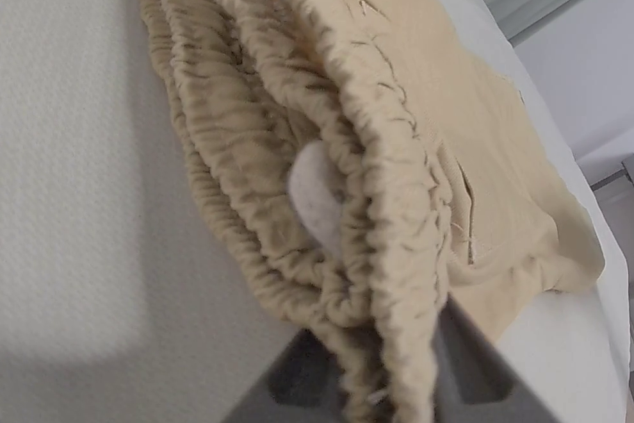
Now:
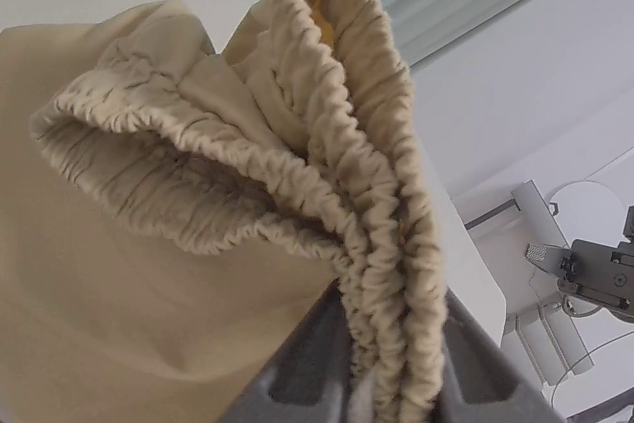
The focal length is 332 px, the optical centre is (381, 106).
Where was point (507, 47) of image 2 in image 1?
[617, 9]
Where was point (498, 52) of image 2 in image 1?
[608, 15]
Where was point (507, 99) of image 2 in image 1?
[619, 63]
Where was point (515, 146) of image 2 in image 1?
[627, 113]
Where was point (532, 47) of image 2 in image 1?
out of view
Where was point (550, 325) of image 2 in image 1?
out of view
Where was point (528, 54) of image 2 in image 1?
out of view
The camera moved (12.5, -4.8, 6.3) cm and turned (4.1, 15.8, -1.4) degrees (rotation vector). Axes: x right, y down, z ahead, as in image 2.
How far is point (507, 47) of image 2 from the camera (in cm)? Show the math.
Same point in image 1: (617, 9)
Lens distortion: too large to triangulate
Depth ≈ 207.3 cm
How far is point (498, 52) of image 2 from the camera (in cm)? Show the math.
Same point in image 1: (608, 15)
Lens distortion: too large to triangulate
Depth ≈ 208.6 cm
